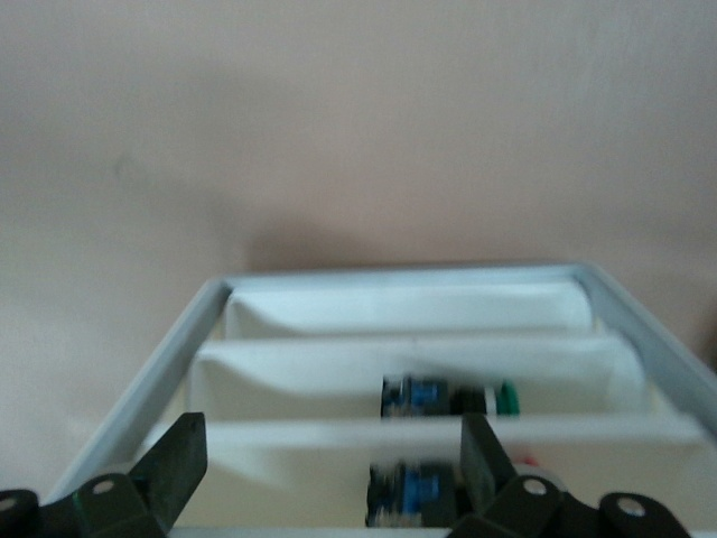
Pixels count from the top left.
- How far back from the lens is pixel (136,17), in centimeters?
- It's 26.9 cm away.
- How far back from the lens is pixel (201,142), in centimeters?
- It's 30.0 cm away.
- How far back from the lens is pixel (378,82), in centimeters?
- It's 27.4 cm away.
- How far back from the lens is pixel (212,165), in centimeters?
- It's 30.7 cm away.
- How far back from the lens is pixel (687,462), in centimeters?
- It's 18.2 cm away.
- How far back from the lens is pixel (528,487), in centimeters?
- It's 10.5 cm away.
